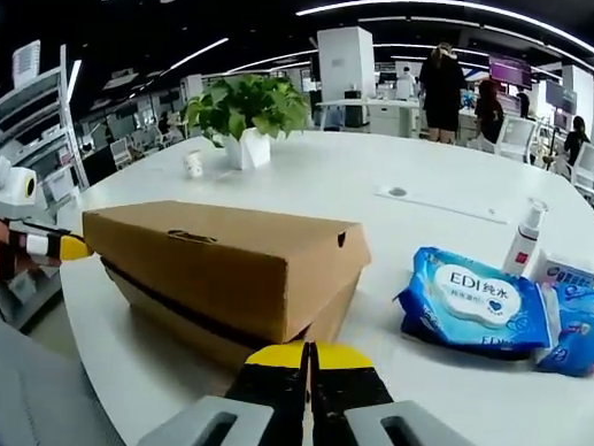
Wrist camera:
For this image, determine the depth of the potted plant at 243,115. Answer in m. 0.57
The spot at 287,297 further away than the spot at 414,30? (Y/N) N
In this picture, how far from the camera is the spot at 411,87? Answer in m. 4.11
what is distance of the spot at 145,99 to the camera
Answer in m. 4.80
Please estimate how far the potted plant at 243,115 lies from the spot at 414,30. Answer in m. 6.16
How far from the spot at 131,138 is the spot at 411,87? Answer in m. 6.13
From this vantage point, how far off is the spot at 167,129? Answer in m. 4.24
